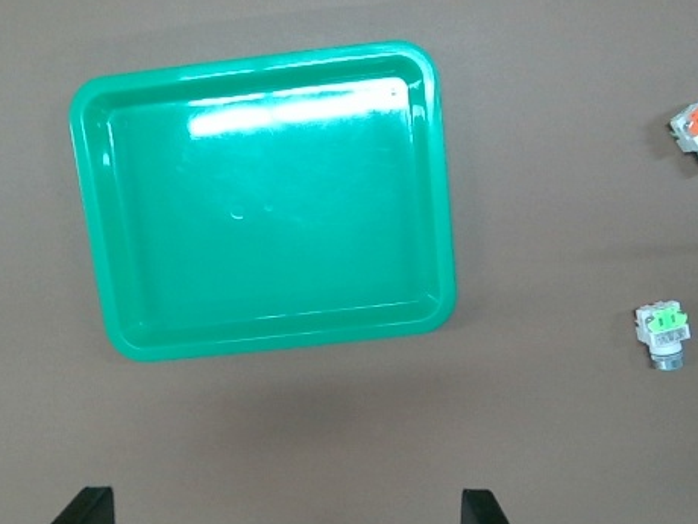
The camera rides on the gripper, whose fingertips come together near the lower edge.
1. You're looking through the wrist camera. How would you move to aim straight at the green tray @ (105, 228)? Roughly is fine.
Left: 194mm, then up: 76mm
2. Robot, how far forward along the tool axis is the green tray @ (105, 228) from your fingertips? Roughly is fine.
384mm
